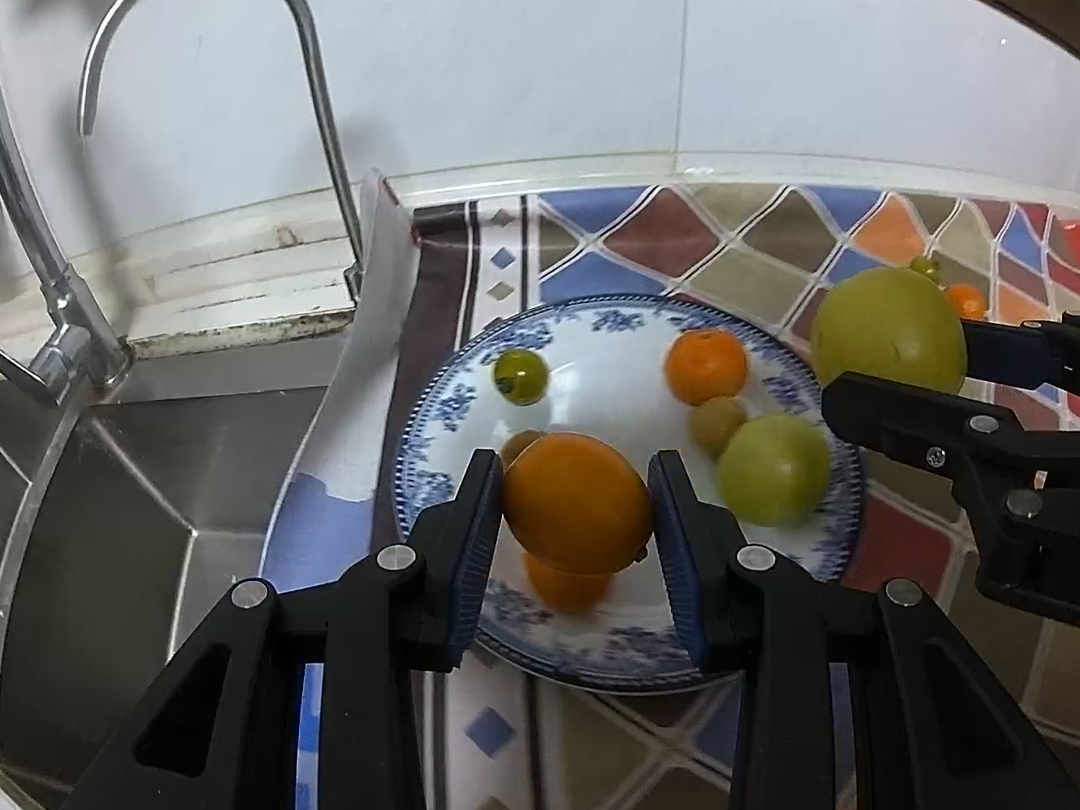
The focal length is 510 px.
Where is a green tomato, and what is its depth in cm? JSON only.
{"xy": [521, 375], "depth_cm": 23.7}
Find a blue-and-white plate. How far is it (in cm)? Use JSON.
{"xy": [630, 661], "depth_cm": 14.7}
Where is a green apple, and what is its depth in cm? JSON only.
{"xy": [774, 468], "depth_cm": 17.7}
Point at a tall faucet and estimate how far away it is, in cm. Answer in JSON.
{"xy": [305, 25], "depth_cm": 17.6}
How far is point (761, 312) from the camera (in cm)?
30.4
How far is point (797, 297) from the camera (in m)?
0.31
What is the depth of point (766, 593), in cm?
6.7
